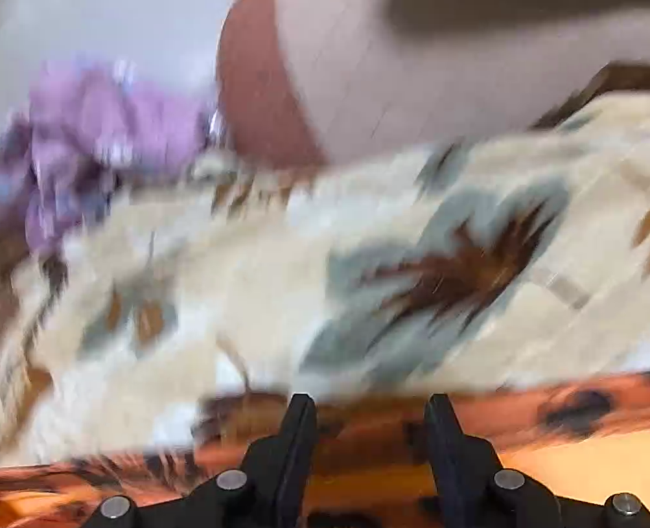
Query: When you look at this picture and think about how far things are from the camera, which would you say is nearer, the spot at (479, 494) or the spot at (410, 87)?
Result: The spot at (479, 494).
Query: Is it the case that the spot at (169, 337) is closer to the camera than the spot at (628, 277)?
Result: No.
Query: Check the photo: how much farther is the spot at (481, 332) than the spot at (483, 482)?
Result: ~9.3 cm.
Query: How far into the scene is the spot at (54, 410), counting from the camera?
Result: ~25.5 cm.
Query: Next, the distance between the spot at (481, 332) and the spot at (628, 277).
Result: ~8.1 cm.
